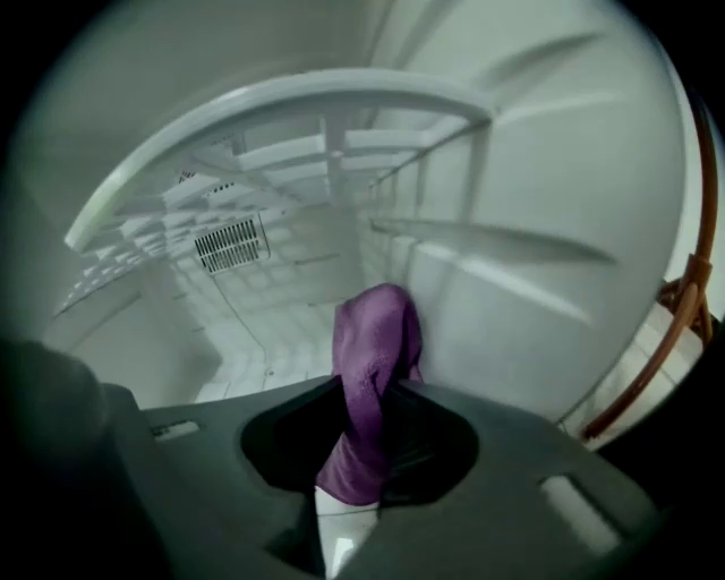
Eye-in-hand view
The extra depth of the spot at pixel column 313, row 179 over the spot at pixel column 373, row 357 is 60 mm.
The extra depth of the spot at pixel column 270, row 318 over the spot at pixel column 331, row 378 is 131 mm.
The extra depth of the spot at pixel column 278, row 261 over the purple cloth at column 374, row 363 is 103 mm.
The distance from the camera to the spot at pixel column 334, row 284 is 215 mm.
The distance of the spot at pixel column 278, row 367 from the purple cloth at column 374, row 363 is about 217 mm.
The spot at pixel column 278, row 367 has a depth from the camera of 236 mm.
